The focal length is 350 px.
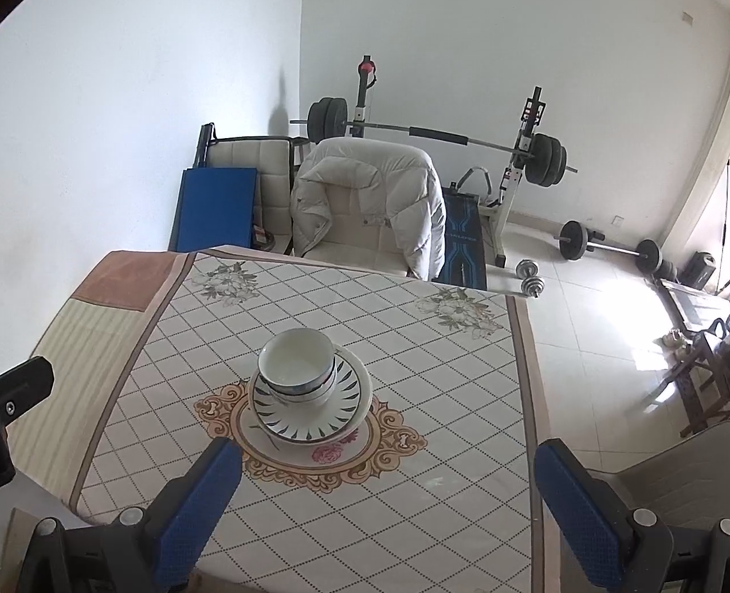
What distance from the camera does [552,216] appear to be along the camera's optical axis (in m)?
2.350

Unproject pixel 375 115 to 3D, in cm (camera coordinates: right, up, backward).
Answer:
(5.4, 120.4, -212.6)

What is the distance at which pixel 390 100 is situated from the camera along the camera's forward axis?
2037 mm

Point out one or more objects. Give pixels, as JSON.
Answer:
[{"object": "grey chair", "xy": [693, 483]}]

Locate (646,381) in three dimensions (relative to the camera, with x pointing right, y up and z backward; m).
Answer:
(1.561, -0.425, -1.466)

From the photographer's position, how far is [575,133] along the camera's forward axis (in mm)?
1876

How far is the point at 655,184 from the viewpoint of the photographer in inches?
74.64

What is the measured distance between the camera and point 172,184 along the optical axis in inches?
44.58

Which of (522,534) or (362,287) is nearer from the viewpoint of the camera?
(522,534)

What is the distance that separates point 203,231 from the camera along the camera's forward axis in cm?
121.2

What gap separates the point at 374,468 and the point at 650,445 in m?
1.604

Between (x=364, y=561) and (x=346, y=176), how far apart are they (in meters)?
1.130

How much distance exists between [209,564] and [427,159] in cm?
124.1

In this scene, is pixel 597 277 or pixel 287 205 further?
pixel 597 277

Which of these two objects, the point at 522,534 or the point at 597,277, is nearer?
the point at 522,534

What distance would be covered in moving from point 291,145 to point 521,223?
187.3 centimetres

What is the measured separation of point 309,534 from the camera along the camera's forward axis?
416 mm

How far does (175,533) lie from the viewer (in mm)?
66
